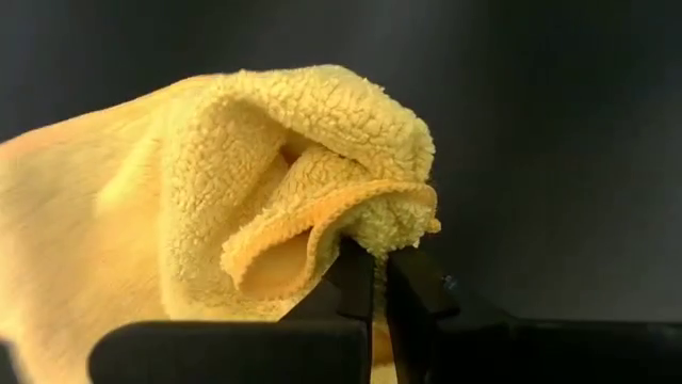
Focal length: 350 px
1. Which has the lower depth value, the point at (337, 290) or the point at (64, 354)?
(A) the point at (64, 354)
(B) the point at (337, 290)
B
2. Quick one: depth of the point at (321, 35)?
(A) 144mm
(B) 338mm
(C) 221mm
A
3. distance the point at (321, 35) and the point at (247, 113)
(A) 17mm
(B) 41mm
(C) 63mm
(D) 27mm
C
